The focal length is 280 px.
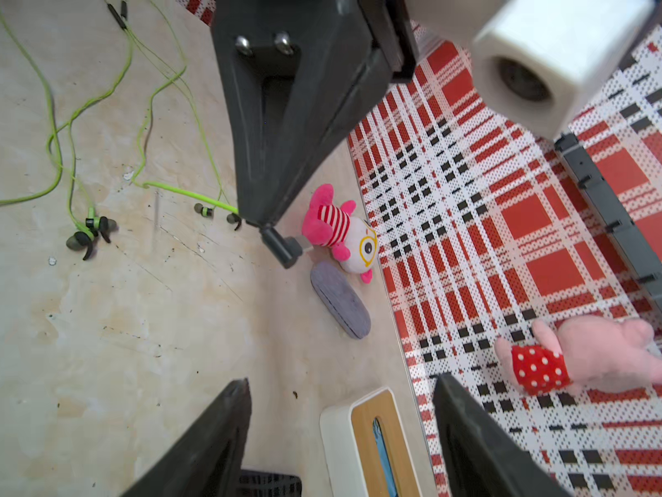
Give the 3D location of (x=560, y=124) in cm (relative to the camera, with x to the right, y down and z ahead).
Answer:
(6.5, -3.3, 7.7)

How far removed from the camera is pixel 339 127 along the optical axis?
11.7 cm

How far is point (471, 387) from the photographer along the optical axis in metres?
0.591

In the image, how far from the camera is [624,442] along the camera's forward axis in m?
0.421

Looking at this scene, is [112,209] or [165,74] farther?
[165,74]

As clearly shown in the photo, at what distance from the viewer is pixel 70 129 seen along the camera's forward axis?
12.72 inches

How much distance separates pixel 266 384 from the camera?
0.380 meters

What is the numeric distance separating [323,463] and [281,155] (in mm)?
426

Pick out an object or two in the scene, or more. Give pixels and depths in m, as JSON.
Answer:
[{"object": "grey oval case", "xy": [340, 305], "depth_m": 0.505}]

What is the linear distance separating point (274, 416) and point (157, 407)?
0.467ft

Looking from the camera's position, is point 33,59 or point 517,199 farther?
point 517,199

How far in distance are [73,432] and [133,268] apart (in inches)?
5.73

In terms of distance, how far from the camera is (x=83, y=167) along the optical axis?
319 millimetres

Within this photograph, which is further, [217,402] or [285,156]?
[285,156]

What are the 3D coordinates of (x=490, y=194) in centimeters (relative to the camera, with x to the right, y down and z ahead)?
(36.1, -11.3, 61.8)

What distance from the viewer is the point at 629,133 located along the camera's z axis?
0.472 m

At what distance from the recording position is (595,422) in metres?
0.447

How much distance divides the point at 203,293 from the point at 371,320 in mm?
372
